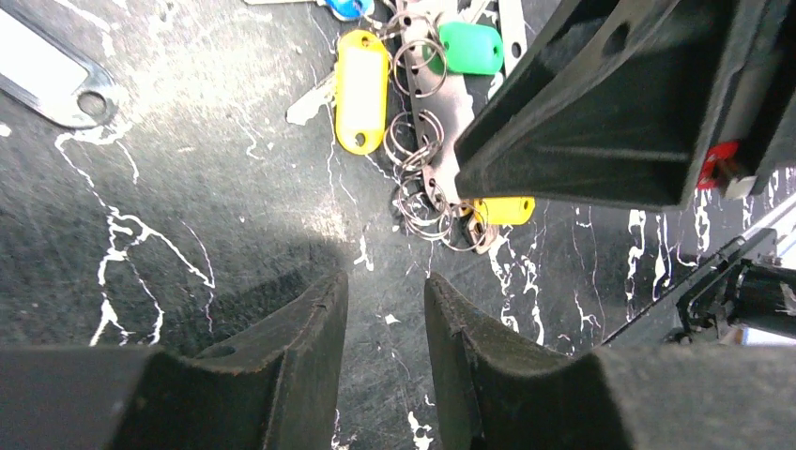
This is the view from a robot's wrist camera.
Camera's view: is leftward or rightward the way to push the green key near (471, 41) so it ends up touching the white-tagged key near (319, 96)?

leftward

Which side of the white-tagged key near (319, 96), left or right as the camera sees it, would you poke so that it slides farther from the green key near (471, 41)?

right

